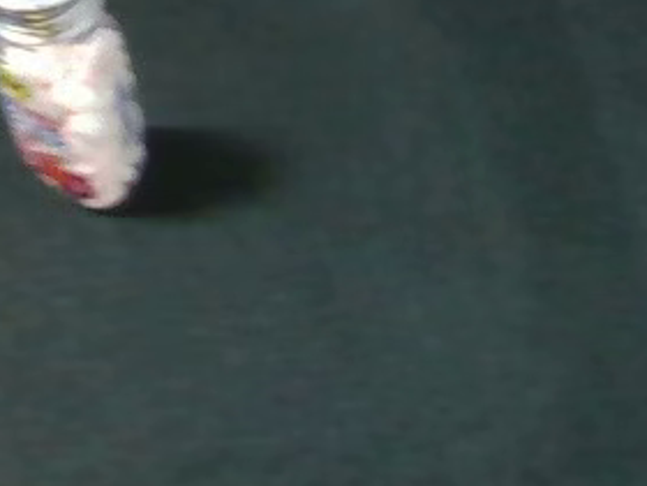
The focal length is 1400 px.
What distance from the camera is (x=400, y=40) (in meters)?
0.52

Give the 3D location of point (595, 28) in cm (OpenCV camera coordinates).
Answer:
(10.1, -8.0, 52.5)

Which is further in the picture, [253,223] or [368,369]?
[253,223]

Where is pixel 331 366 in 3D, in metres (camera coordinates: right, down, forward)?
(0.002, 0.038, 0.438)

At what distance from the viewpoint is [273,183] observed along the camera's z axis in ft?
1.58

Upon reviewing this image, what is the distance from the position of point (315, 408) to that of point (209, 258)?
0.07m

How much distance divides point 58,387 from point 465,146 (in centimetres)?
16.1

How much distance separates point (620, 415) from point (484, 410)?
0.137ft

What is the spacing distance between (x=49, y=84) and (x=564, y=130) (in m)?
0.17

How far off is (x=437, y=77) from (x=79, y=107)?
132 mm

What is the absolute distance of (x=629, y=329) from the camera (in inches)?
17.41

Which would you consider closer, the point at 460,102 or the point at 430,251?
the point at 430,251

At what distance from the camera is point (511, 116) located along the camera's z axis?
0.50 metres

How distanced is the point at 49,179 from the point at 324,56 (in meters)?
0.11

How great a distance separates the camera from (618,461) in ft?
1.36

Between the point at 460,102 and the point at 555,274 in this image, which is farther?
the point at 460,102

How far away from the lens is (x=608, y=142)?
49.1 cm

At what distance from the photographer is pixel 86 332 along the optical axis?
0.45 m

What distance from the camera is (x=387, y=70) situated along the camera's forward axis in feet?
1.69

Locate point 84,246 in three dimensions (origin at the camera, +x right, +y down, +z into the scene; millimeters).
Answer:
(-78, 1, 470)

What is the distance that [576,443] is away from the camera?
41.8cm
